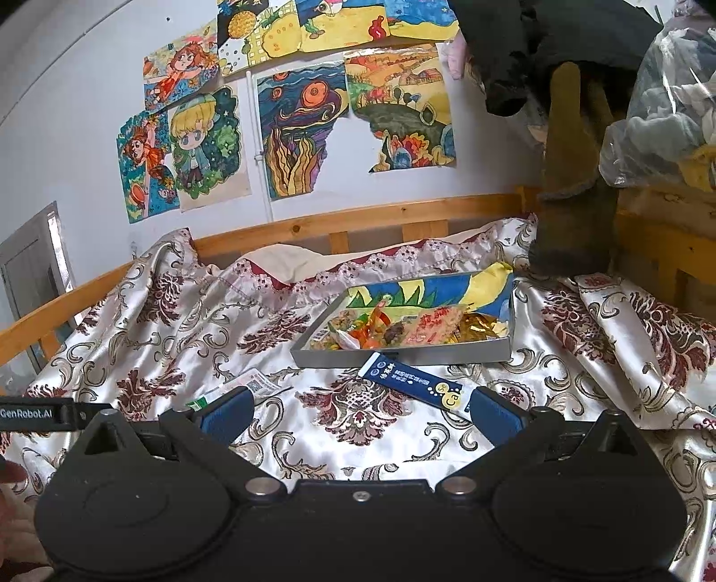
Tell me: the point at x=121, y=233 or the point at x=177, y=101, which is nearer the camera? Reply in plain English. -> That would be the point at x=177, y=101.
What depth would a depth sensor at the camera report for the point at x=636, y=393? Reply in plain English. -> Around 25.0cm.
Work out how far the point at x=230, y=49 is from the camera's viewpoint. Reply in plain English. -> Close to 71.3cm.
